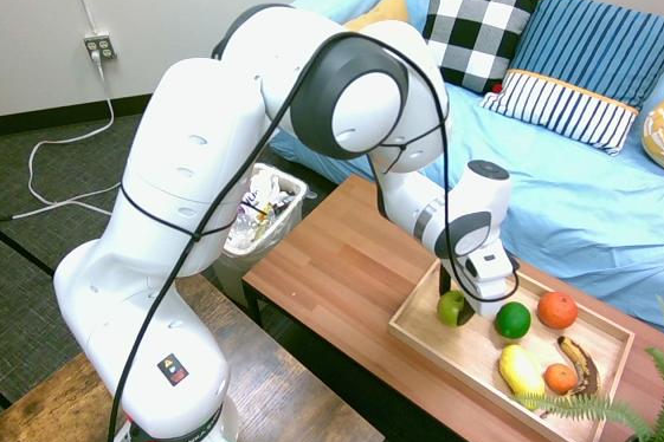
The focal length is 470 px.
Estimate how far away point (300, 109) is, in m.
0.383
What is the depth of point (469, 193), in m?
0.713
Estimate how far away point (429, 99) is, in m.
0.494
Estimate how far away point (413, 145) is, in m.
0.527
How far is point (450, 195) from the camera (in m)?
0.720
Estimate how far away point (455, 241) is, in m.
0.696
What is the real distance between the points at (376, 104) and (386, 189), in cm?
38.0
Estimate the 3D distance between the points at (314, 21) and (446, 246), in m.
0.417
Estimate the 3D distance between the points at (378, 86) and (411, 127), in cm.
14.1
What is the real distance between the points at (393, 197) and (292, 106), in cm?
40.6
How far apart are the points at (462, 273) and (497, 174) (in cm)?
21.8
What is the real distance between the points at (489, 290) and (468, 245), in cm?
11.7
